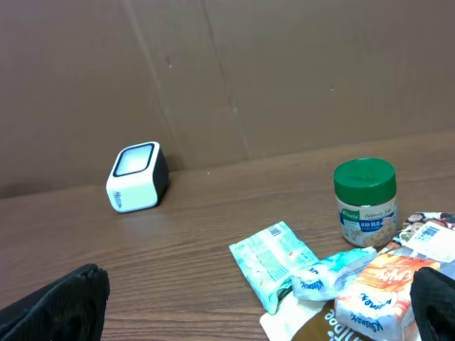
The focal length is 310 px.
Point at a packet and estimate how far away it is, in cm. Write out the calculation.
Location: (271, 255)
Opposite edges: (249, 281), (306, 245)
Size in the image = sqrt((306 - 249)^2 + (281 - 245)^2) = 67 px
True size ≈ 7.1 cm
Distance from the camera = focal length * true size / size in the image = 310 * 7.1 / 67 = 32.9 cm
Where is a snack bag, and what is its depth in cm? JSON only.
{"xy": [374, 312], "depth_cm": 20.6}
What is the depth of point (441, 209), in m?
0.38
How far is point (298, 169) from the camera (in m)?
0.57
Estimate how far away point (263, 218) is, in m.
0.45
